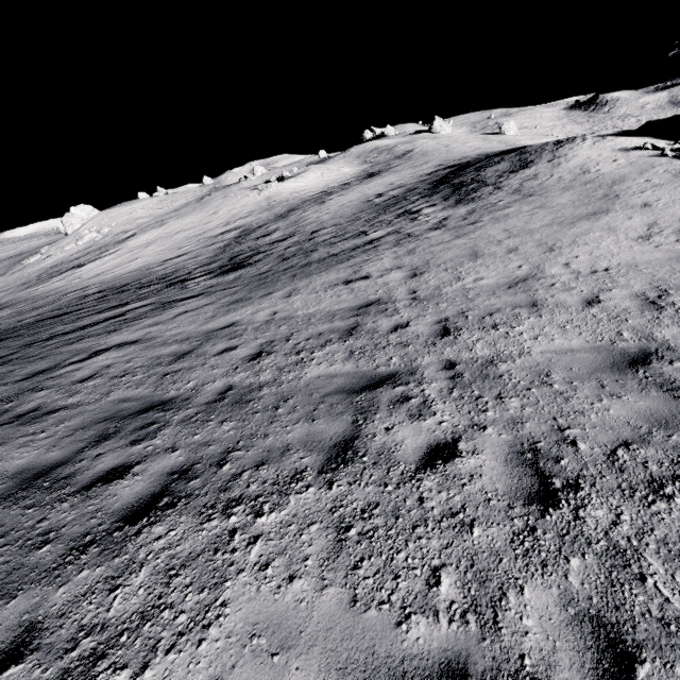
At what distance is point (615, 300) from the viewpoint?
7.23 metres

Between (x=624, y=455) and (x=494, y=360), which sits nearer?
(x=624, y=455)

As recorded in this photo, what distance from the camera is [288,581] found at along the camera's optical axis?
9.05 ft

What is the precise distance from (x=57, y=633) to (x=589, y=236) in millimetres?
13745

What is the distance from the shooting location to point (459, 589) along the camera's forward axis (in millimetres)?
2596

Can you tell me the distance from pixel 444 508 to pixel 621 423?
101 inches

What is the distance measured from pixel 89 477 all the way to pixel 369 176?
40418mm

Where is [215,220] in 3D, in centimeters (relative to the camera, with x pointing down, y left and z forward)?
(-1241, 1297, 3531)

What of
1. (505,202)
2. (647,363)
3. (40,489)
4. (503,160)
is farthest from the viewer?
(503,160)

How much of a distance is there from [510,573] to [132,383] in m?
7.56

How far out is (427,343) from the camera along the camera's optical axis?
6.84 meters

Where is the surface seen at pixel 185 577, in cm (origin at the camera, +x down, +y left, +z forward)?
(200, 130, 287)

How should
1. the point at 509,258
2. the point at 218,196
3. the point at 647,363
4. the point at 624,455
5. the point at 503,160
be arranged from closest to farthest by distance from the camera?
the point at 624,455, the point at 647,363, the point at 509,258, the point at 503,160, the point at 218,196

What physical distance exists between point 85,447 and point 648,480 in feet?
23.2

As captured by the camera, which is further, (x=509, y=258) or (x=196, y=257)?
(x=196, y=257)

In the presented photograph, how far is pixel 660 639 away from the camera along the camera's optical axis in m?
2.20

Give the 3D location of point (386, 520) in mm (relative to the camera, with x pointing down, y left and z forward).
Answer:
(1702, -437, 3213)

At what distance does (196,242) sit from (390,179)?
18678mm

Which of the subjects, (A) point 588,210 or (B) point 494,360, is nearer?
(B) point 494,360

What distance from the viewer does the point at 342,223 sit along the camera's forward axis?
21594 mm

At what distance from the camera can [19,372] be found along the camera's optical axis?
9.20 meters

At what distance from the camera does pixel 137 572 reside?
2949 mm

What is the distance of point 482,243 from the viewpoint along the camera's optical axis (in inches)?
473
